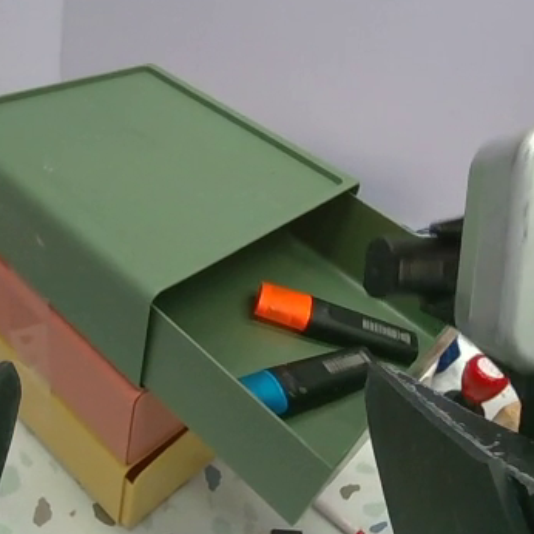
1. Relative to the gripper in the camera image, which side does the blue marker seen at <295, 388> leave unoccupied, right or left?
left
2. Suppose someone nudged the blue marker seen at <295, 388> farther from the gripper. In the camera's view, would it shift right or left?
right
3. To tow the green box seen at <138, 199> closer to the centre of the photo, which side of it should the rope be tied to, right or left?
right
